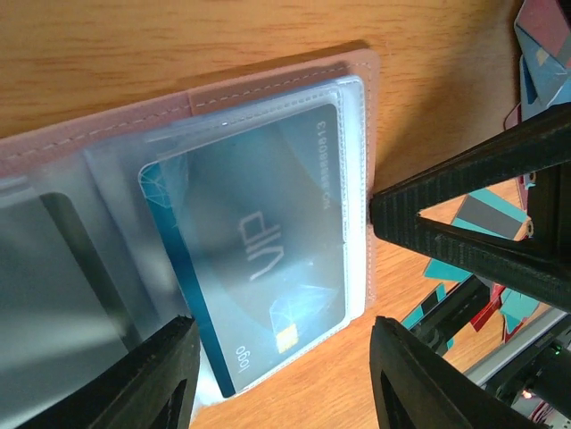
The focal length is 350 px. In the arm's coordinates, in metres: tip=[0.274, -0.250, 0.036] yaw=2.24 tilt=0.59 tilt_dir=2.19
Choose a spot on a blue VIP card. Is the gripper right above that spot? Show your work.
Blue VIP card: pixel (246, 207)
Where the gripper would land: (255, 301)
Gap right in the picture ≈ -0.001 m
Gap up in the picture ≈ 0.033 m
Picture right, in the arm's axes = (cos(yaw), sin(yaw)) = (cos(2.24), sin(2.24)) = (-0.620, 0.784)
Picture up, in the arm's axes = (-sin(yaw), cos(yaw)) = (-0.784, -0.620)
Move = gap right × picture right + gap up × picture up = -0.001 × (-0.620, 0.784) + 0.033 × (-0.784, -0.620) = (-0.025, -0.021) m
Target = tip + move = (0.274, -0.250) + (-0.025, -0.021) = (0.249, -0.271) m
Length of the move = √((-0.025)² + (-0.021)²) = 0.033 m
Lined up (within 0.02 m)? 0.033 ≥ 0.02, so no
